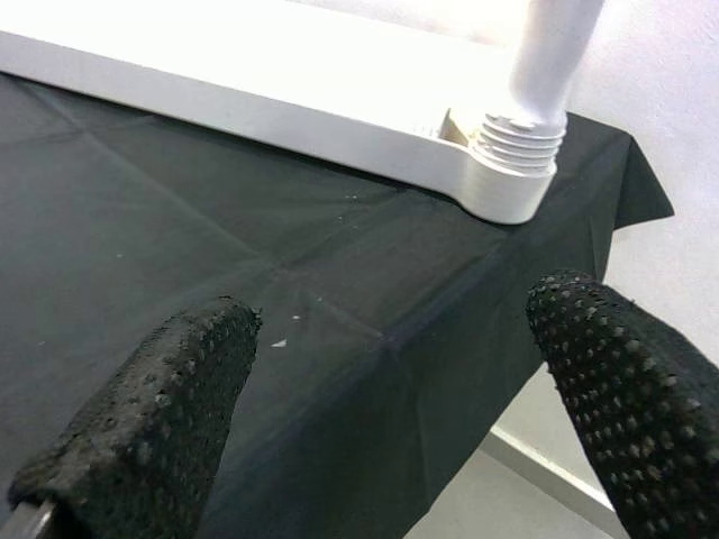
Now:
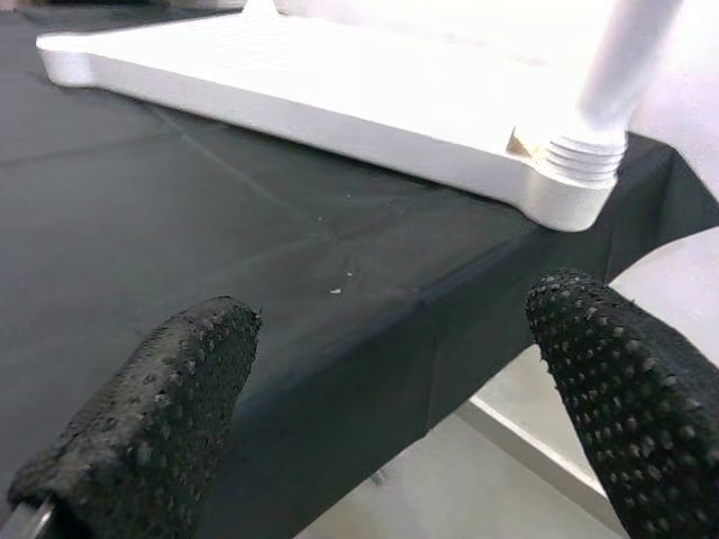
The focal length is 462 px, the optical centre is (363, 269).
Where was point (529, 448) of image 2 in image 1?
[496, 440]
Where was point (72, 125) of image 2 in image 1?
out of view
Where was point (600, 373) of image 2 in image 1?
on the gripper
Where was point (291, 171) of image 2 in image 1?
[218, 174]
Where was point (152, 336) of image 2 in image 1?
on the gripper
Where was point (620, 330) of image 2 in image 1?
on the gripper
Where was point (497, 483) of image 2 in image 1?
[465, 478]
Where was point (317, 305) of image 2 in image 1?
hidden
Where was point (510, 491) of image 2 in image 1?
[479, 485]
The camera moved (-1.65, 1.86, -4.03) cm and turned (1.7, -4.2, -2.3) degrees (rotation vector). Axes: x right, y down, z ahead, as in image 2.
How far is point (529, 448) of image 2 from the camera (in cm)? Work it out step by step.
Match in image 1: (496, 440)
Lens distortion: small
Without the rotation = (496, 440) rotated by (-1.7, 4.2, 2.3) degrees = (528, 466)
Shift in y = 466 − 448 = 18 px
Pixels from centre = 466 − 269 = 197 px
Depth = (focal length × move down − pixels from centre × move ahead) ÷ shift = (462 × 1.86 − 197 × (-4.03)) ÷ 18 = (859.32 − (-793.91)) ÷ 18 = 1653.23 ÷ 18 = 91.8 cm
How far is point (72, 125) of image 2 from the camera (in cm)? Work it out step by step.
Match in image 1: out of view, so can't triangulate
Depth by eye ≈ 37.7 cm
